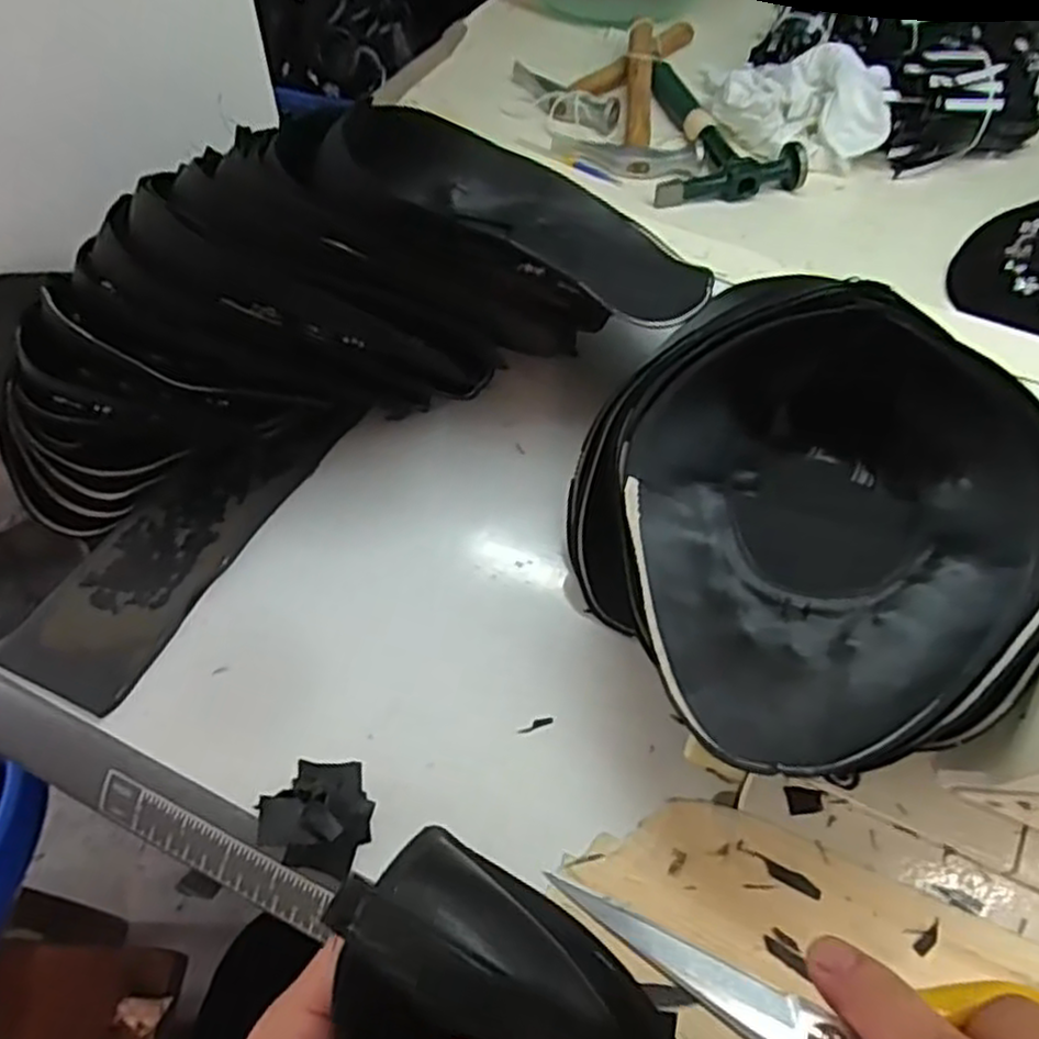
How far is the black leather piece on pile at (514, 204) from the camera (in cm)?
50.5
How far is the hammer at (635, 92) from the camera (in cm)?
79.5
